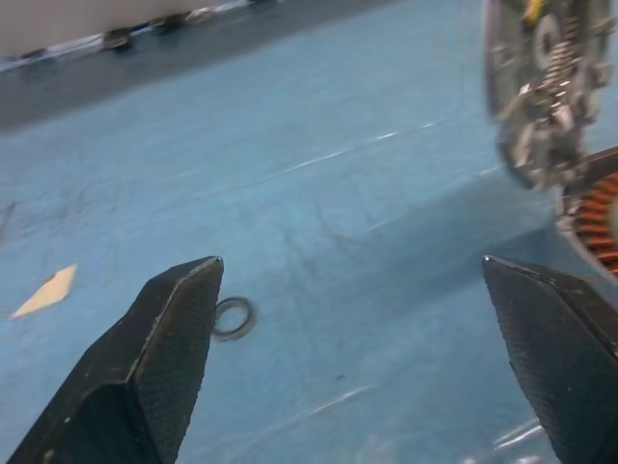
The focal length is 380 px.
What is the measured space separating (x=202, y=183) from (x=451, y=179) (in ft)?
0.492

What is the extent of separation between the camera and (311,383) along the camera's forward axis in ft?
0.446

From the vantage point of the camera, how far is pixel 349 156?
0.232 metres

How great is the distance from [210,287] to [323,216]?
110 mm

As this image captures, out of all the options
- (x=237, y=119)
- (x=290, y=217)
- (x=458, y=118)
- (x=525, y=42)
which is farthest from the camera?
(x=237, y=119)

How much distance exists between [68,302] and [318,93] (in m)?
0.225

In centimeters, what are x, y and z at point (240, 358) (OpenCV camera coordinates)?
(-2.6, 4.8, 14.9)

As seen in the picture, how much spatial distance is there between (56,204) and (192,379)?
0.805 ft

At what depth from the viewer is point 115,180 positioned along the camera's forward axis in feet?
0.890

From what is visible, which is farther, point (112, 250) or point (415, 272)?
point (112, 250)

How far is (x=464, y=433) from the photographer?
11.5 cm

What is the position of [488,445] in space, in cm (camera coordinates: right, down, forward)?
(5.4, 6.2, 11.1)

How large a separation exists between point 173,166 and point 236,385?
0.177m

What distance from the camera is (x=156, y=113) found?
340mm

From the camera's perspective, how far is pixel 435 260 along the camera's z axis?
16.3cm

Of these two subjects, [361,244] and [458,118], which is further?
[458,118]

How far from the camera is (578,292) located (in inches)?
2.81

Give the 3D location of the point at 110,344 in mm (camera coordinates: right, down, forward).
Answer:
(-33, 18, 64)

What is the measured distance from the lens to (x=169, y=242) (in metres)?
0.209

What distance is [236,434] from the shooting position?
0.422ft

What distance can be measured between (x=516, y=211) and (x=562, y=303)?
11.5 centimetres

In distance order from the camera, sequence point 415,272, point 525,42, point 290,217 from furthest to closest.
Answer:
point 290,217
point 415,272
point 525,42

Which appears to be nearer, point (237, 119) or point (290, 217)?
point (290, 217)
